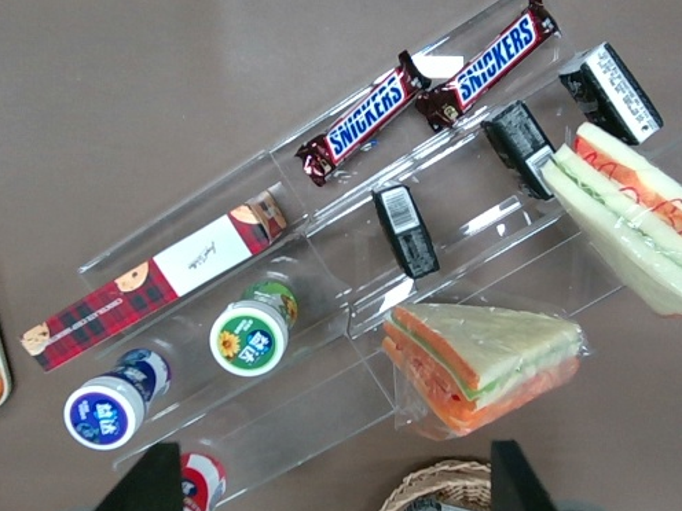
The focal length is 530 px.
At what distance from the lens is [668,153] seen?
1.644 feet

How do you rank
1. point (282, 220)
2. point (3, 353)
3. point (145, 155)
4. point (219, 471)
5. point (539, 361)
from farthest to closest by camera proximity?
point (3, 353), point (145, 155), point (282, 220), point (219, 471), point (539, 361)

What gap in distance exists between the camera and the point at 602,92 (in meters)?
0.367

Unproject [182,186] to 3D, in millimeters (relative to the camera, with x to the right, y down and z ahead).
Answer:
(-159, -70, 546)

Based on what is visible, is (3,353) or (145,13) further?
(3,353)

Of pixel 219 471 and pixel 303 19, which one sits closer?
pixel 219 471

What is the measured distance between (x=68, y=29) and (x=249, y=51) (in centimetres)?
17.6

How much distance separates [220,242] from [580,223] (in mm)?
278

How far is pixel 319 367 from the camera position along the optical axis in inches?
22.31

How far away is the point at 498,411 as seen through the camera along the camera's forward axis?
12.26 inches

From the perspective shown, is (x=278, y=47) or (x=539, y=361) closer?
(x=539, y=361)

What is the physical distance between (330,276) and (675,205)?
32.7 cm

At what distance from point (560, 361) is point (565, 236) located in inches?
7.98

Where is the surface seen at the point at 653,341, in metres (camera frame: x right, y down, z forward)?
(0.331, 0.091, 0.537)

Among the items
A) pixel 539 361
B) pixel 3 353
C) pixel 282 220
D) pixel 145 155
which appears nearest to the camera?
pixel 539 361

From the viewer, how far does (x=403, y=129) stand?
0.517 m

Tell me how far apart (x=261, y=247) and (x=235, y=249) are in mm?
22

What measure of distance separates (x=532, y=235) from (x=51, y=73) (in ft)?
1.647

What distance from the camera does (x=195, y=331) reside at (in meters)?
0.567

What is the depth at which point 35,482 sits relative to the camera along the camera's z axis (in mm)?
626

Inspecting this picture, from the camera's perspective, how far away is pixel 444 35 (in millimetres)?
498

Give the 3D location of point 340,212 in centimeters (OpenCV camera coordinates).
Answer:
(0.0, -4.3, 53.6)

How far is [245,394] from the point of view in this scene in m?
0.579
